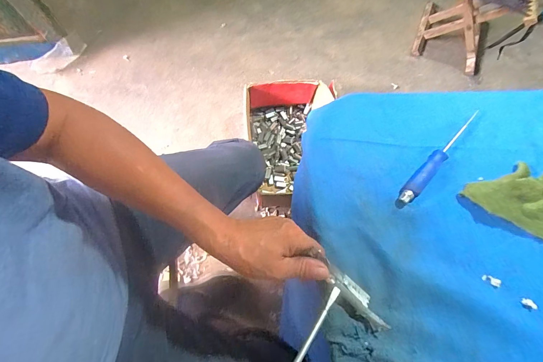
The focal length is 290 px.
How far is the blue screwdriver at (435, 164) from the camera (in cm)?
38.2
